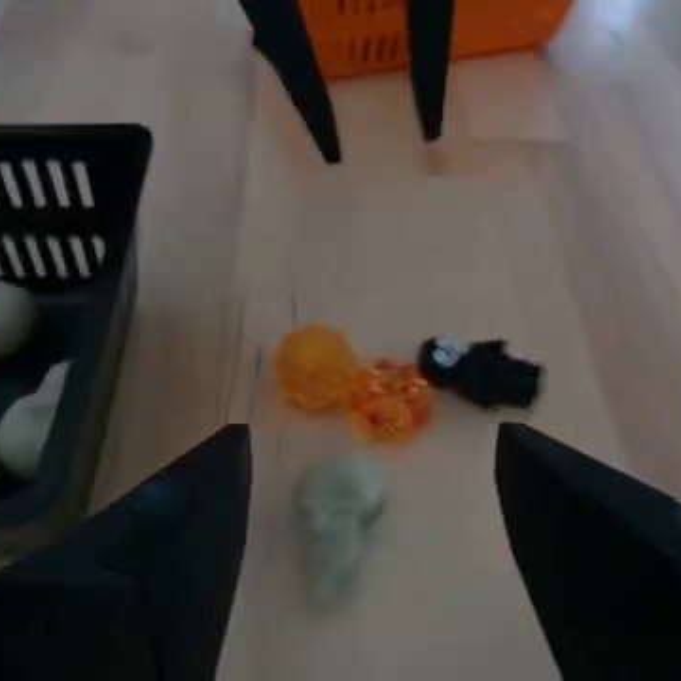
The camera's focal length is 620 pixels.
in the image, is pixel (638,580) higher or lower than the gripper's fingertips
In the image, pixel (638,580) appears lower than the gripper's fingertips.
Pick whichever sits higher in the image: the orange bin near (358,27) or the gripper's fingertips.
The orange bin near (358,27) is higher in the image.
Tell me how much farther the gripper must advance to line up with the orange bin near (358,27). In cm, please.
About 20.2 cm, forward only.
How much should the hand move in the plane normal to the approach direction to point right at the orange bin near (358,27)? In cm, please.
It's 0.9 cm right and 9.1 cm up in the gripper's frame.
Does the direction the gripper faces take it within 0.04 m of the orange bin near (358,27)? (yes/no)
no
